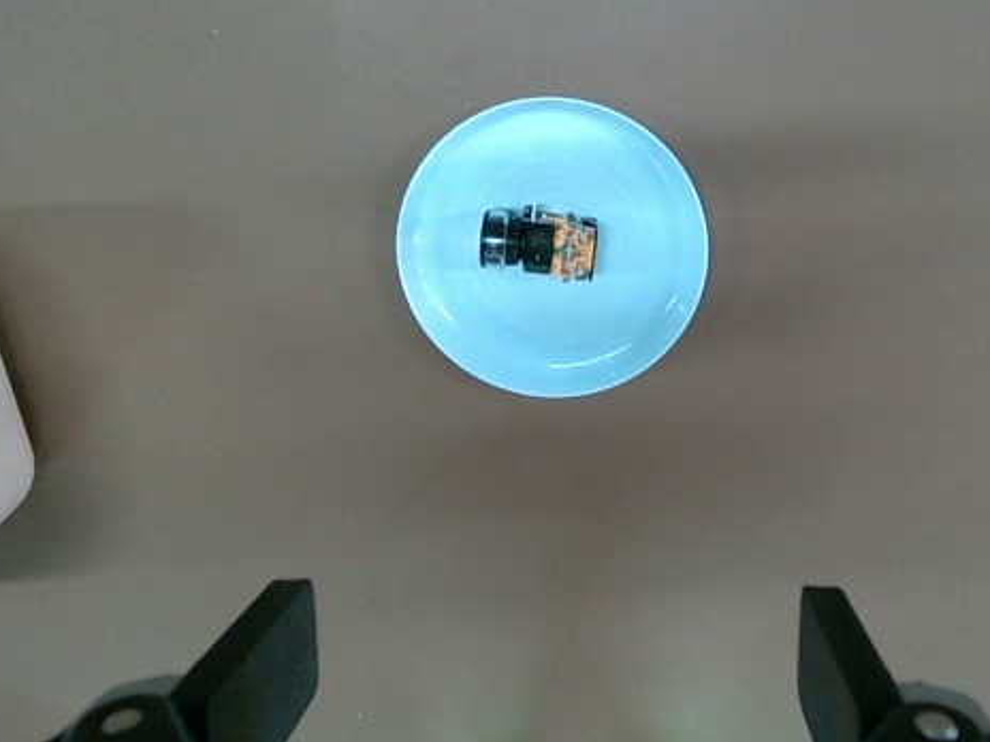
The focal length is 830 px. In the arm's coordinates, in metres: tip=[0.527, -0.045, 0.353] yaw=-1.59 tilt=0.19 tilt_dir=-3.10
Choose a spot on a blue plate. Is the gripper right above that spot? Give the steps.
Blue plate: at (525, 333)
Going straight down, the gripper lands at: (587, 240)
Offset right in the image ≈ -0.041 m
Offset up in the image ≈ -0.066 m
Image right, in the arm's axes = (cos(yaw), sin(yaw)) = (cos(-1.59), sin(-1.59)) = (-0.019, -1.000)
Image up, in the arm's axes = (-sin(yaw), cos(yaw)) = (1.000, -0.019)
Move = offset right × image right + offset up × image up = -0.041 × (-0.019, -1.000) + (-0.066) × (1.000, -0.019) = (-0.065, 0.042) m
Goal = tip + move = (0.527, -0.045) + (-0.065, 0.042) = (0.462, -0.003) m
Distance to move = √((-0.065)² + 0.042²) = 0.077 m
Lined up (within 0.02 m)? 0.077 ≥ 0.02, so no
